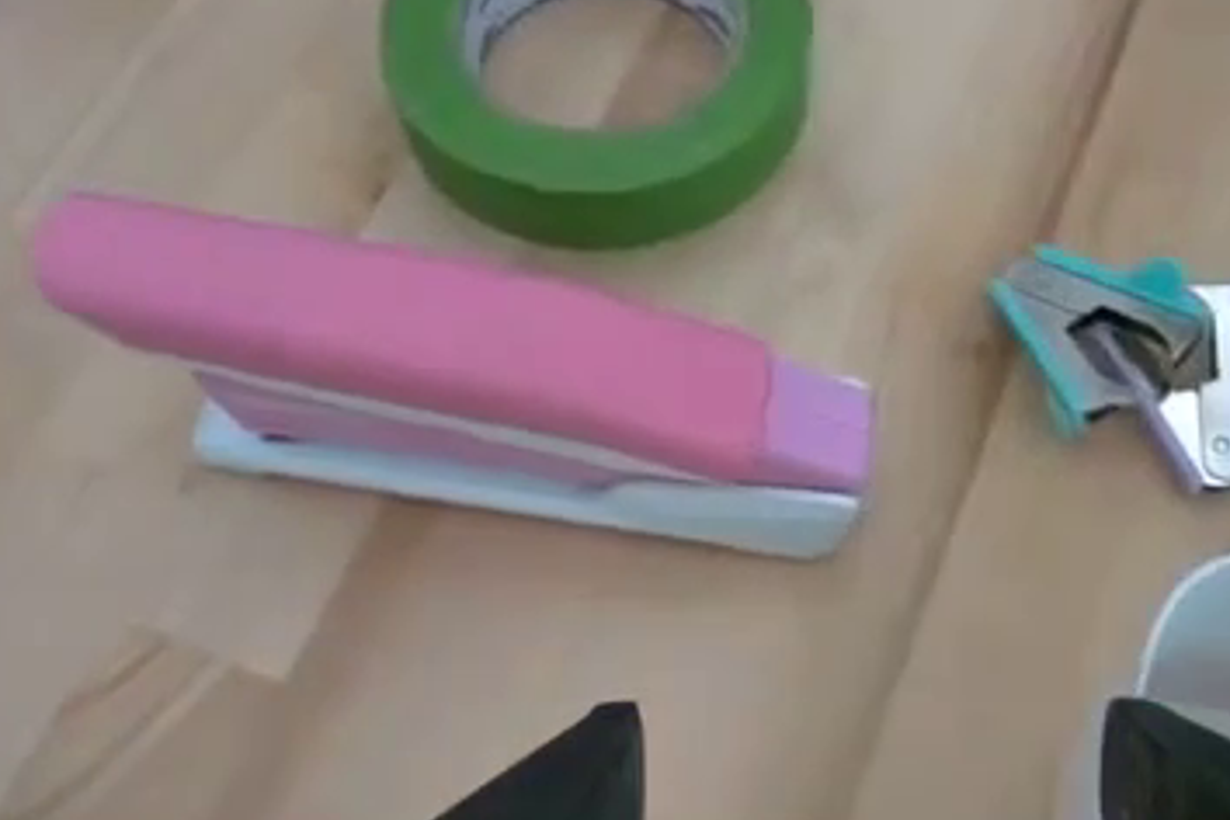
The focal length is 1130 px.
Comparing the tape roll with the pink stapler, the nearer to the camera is the pink stapler.
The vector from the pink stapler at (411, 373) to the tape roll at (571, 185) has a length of 93 mm.
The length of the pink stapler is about 164 mm.
